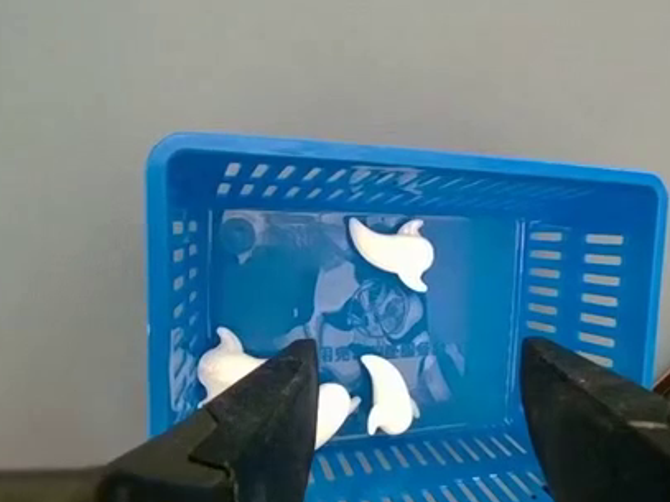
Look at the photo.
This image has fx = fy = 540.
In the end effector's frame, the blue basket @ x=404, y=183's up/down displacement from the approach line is 27 millimeters up.
